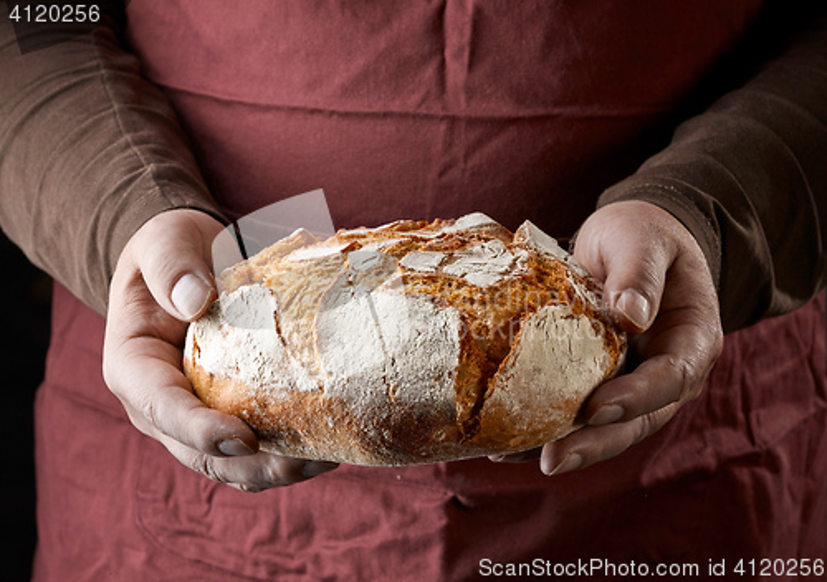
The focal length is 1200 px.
**Question:** How long does the loaf of bread seen at <406, 343> measure from end to end in centimetres? Return JSON.
**Answer:** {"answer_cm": 21.0}

